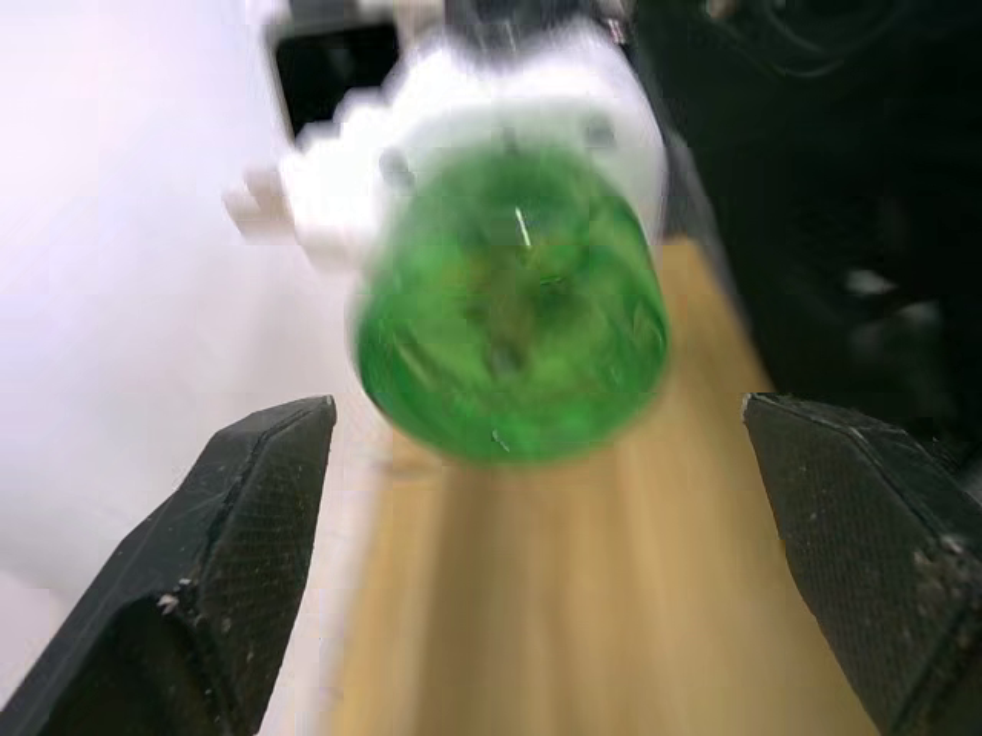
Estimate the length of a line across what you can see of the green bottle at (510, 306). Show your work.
Real size ≈ 5.2 cm
Endpoints: (510, 151), (510, 462)
Apparent size = 462 − 151 = 311 px
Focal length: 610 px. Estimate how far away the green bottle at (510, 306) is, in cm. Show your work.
Depth = focal length × real size / apparent size = 610 × 5.2 / 311 = 10.2 cm
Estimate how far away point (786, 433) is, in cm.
8.8
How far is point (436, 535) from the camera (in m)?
0.43
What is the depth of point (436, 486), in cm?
47.2
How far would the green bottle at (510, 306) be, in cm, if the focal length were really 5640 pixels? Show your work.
Depth = focal length × real size / apparent size = 5640 × 5.2 / 311 = 94.3 cm
